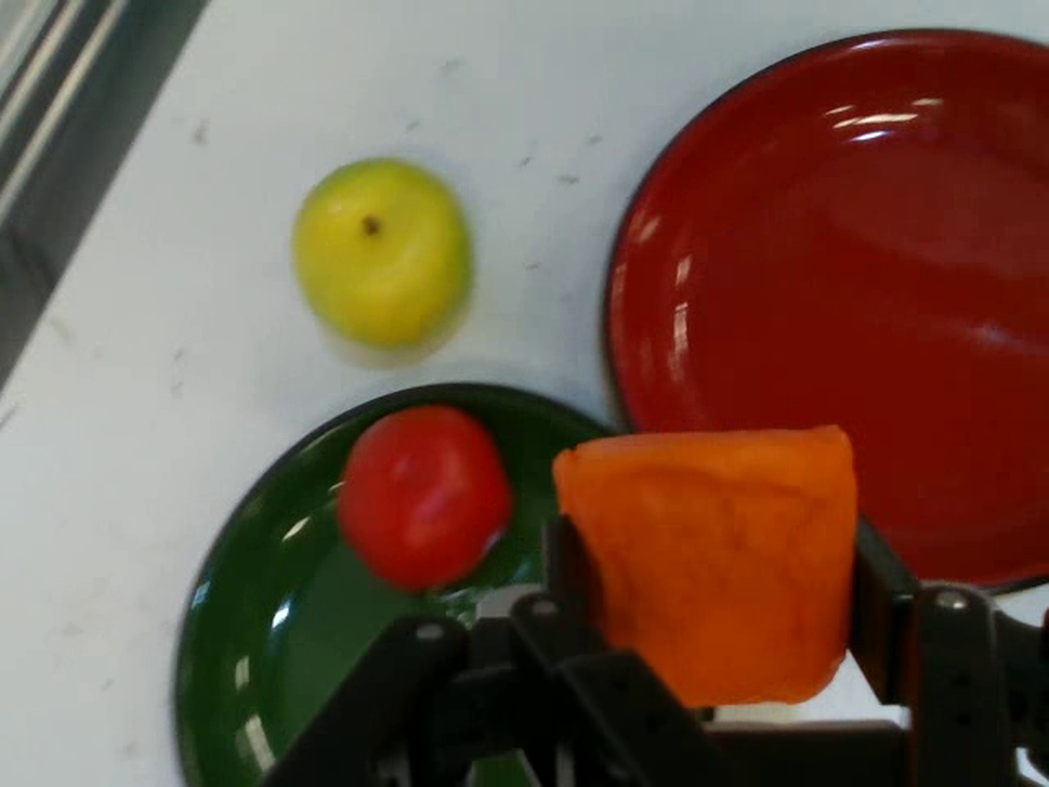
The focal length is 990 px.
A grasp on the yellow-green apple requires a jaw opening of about 7.8 centimeters.
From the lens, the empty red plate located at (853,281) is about 43.3 centimeters away.
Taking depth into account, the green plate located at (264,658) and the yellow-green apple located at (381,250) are 18.2 centimeters apart.
